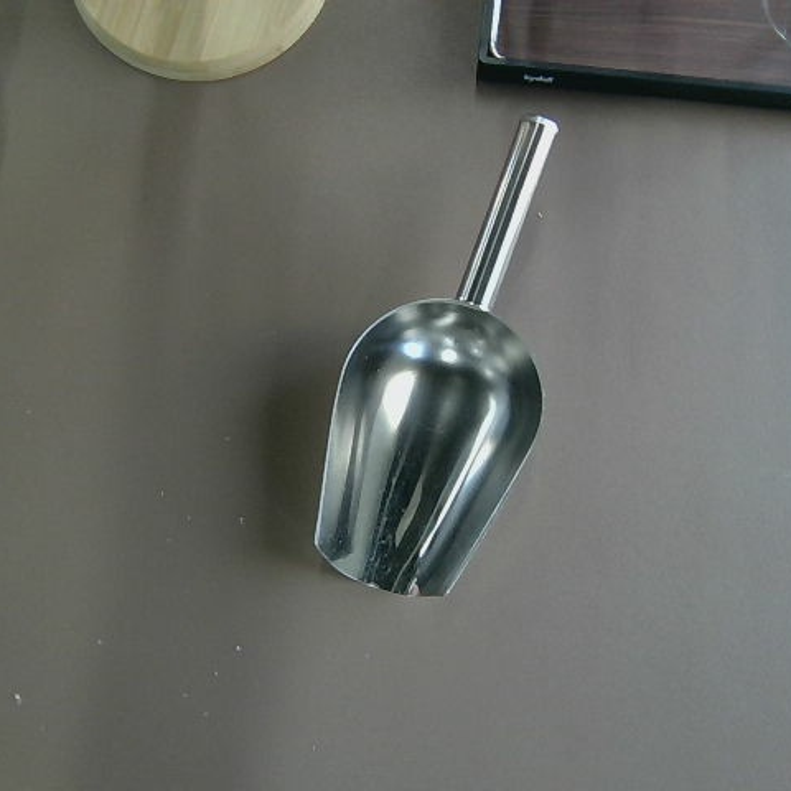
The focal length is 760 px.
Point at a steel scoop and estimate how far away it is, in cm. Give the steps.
Position in the image: (435, 412)
Opposite edges: (366, 333), (535, 369)
Size in pixels = √((535 − 366)² + (369 − 333)²) = 173 px
Real size ≈ 8.1 cm
Depth = focal length × real size / size in pixels = 760 × 8.1 / 173 = 35.6 cm
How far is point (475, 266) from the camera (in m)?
0.358
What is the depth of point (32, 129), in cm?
41.7
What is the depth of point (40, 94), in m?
0.419
